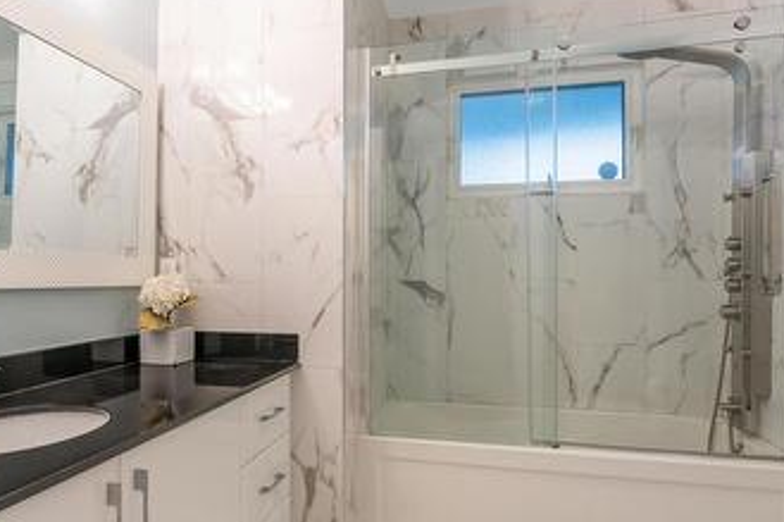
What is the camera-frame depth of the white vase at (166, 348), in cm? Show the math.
Edge pixels: (138, 345), (195, 345)
Real size across the line of sight ≈ 19.2 cm
Size in the image = 195 − 138 = 57 px
Focal length ≈ 550 px
Depth = focal length × real size / size in the image = 550 × 19.2 / 57 = 185.3 cm
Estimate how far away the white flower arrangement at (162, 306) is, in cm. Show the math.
Edge pixels: (161, 274), (161, 330)
Real size across the line of sight ≈ 19.0 cm
Size in the image = 330 − 274 = 56 px
Depth = focal length × real size / size in the image = 550 × 19.0 / 56 = 186.6 cm
